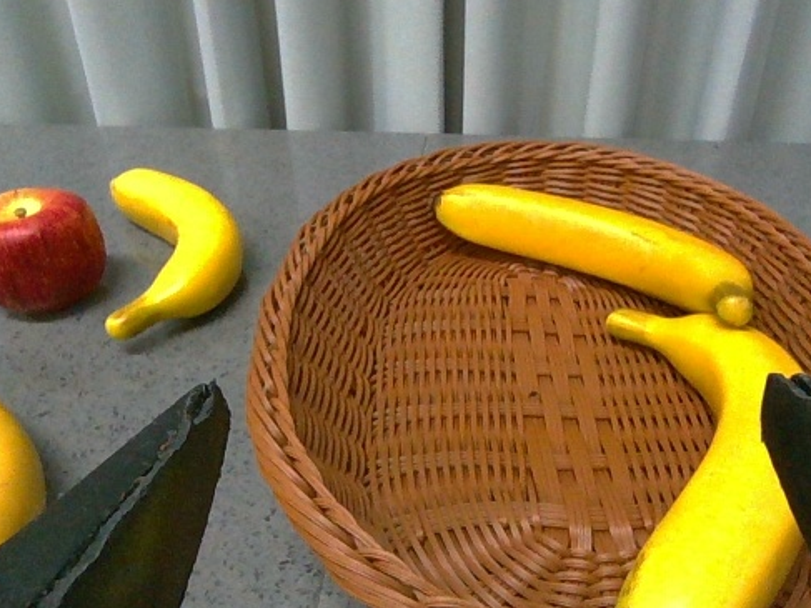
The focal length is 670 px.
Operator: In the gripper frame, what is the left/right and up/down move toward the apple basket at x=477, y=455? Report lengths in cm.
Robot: It's 1.6 cm right and 14.7 cm down in the gripper's frame.
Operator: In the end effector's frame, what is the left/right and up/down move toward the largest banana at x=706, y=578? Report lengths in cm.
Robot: Go 7.4 cm right and 10.8 cm down.
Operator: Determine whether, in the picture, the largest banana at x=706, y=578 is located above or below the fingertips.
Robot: The largest banana at x=706, y=578 appears below the fingertips in the picture.
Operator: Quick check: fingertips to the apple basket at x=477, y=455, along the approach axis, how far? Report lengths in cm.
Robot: That'd be 12.2 cm.
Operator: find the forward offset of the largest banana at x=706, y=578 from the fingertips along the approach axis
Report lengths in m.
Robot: 0.040 m more.
